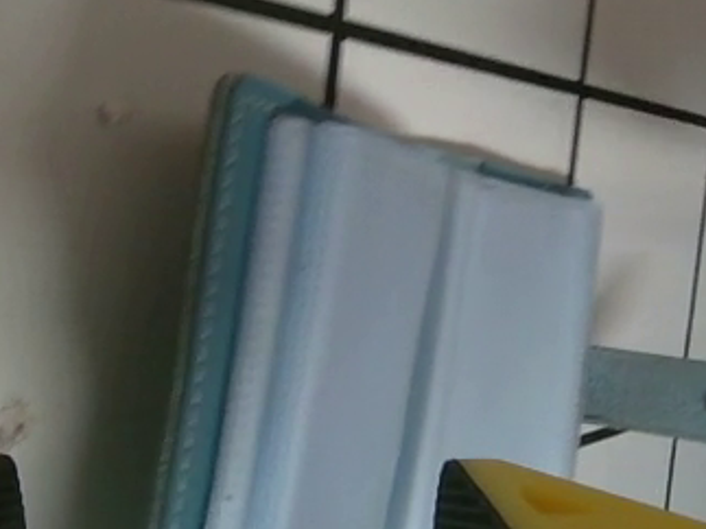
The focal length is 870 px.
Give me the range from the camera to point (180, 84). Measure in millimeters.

136 millimeters

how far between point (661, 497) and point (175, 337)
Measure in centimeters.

23.7 centimeters

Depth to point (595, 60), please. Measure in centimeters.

24.3 centimeters

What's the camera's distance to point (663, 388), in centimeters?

24.7 centimeters

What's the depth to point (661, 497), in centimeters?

32.7 centimeters

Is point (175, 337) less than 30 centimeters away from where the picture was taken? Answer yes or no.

yes

